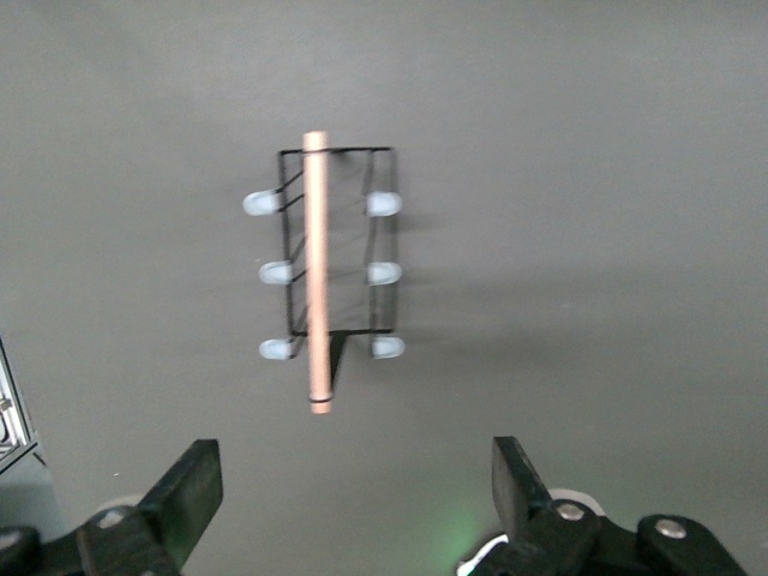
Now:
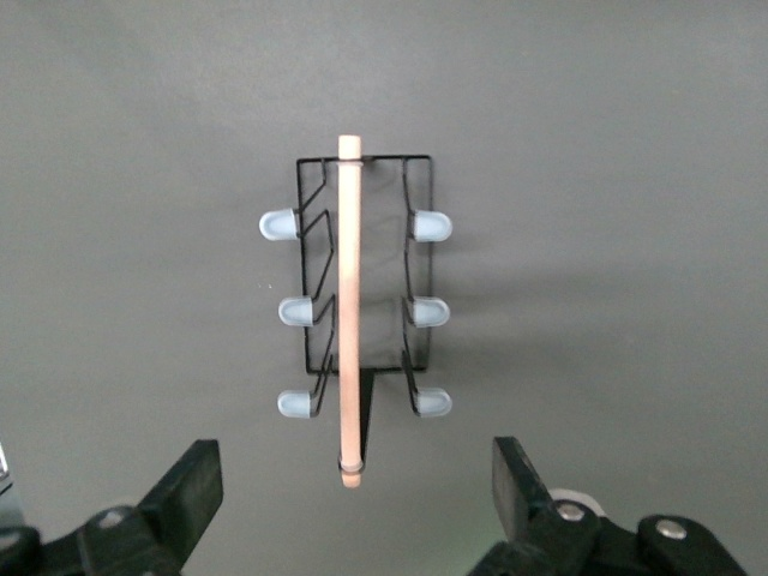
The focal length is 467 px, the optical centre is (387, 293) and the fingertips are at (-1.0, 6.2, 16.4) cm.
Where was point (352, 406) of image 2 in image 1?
[320, 348]
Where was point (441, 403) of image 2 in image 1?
[393, 348]
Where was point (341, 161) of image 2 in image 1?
[306, 152]
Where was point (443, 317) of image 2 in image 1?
[394, 276]
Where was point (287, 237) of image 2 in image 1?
[268, 212]
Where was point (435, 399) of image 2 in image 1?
[389, 343]
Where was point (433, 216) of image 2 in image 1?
[387, 196]
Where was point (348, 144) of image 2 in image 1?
[313, 138]
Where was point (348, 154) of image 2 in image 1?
[313, 146]
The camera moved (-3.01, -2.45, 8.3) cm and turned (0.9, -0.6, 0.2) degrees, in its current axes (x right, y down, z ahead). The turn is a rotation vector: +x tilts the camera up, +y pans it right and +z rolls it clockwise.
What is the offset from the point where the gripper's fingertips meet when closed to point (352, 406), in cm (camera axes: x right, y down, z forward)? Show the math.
Match in image 1: (320, 348)
Lens distortion: small
Without the rotation = (320, 348) rotated by (-0.9, 0.6, -0.2) degrees = (325, 356)
Disparity in y = 356 - 406 = -50 px
Pixels from centre = 356 - 293 = 63 px
Depth = (focal length * move down - pixels from centre * move ahead) / disparity = (467 * (-2.45) - 63 * 8.3) / (-50) = (-1144.15 - 522.9) / (-50) = -1667.05 / (-50) = 33.3 cm
Right of the camera = (x - centre x) * depth / focal length = (352 - 387) * 33.3 / 467 = -2.5 cm
Down from the camera = (y - centre y) * depth / focal length = (406 - 293) * 33.3 / 467 = 8.1 cm
From the fingertips = (right, down, depth) - fingertips = (-2.5, 8.1, 33.3) - (-1.0, 6.2, 16.4) = (-1.5, 1.9, 16.9) cm
Would closing now pinch that exact spot? no
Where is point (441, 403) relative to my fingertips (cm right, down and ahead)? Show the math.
Match in image 1: (393, 348)
Lens distortion: small
Without the rotation = (393, 348) rotated by (-0.9, 0.6, -0.2) degrees = (398, 355)
Disparity in y = 355 - 403 = -48 px
Pixels from centre = 355 - 293 = 62 px
Depth = (focal length * move down - pixels from centre * move ahead) / disparity = (467 * (-2.45) - 62 * 8.3) / (-48) = (-1144.15 - 514.6) / (-48) = -1658.75 / (-48) = 34.6 cm
Right of the camera = (x - centre x) * depth / focal length = (441 - 387) * 34.6 / 467 = 4.0 cm
Down from the camera = (y - centre y) * depth / focal length = (403 - 293) * 34.6 / 467 = 8.1 cm
From the fingertips = (right, down, depth) - fingertips = (4.0, 8.1, 34.6) - (-1.0, 6.2, 16.4) = (5.0, 1.9, 18.2) cm
Would closing now pinch that exact spot? no
